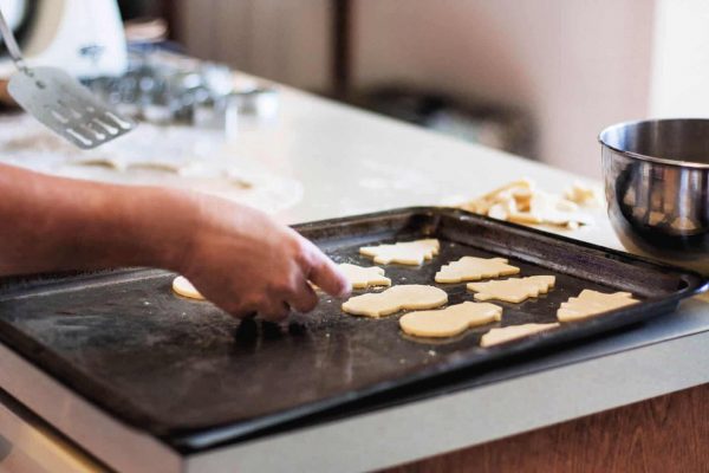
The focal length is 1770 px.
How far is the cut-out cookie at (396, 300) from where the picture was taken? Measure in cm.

123.6 cm

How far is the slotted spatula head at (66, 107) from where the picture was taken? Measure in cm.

157.5 cm

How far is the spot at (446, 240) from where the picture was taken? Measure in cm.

141.9 cm

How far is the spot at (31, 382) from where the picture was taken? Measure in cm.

113.3 cm

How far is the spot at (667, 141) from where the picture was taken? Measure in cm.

139.7 cm

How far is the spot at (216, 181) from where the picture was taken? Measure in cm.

168.9 cm

